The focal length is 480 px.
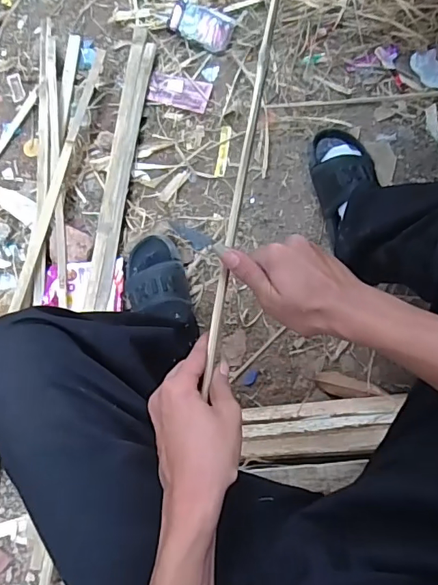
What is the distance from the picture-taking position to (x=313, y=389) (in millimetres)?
814

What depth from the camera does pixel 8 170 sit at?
3.025ft

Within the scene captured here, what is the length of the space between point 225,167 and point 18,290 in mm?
437

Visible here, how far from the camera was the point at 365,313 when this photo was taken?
383 mm

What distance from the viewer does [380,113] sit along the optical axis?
84.4cm

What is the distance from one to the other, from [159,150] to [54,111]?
0.206 metres

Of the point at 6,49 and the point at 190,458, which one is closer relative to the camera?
the point at 190,458

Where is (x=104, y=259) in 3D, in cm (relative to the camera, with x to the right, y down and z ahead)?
(-20.6, -5.9, 86.4)

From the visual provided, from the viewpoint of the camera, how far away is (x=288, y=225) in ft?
2.804

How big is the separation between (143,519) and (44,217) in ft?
2.101

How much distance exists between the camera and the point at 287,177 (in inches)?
33.77

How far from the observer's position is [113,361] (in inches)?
16.52

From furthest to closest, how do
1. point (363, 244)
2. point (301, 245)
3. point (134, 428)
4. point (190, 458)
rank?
1. point (363, 244)
2. point (301, 245)
3. point (134, 428)
4. point (190, 458)

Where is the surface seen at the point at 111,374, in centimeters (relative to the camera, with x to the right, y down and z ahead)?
(-9.0, 6.9, 40.3)

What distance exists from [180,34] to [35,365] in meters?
0.746

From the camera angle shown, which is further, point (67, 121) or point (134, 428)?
point (67, 121)

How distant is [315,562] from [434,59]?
2.644 ft

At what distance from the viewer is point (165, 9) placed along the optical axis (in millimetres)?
897

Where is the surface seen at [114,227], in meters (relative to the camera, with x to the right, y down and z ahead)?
(-0.189, -0.117, 0.866)

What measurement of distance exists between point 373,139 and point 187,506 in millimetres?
712

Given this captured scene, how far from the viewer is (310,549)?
14.97 inches

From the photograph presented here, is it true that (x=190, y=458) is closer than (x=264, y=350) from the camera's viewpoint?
Yes

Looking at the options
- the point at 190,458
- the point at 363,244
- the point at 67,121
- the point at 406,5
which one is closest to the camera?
the point at 190,458
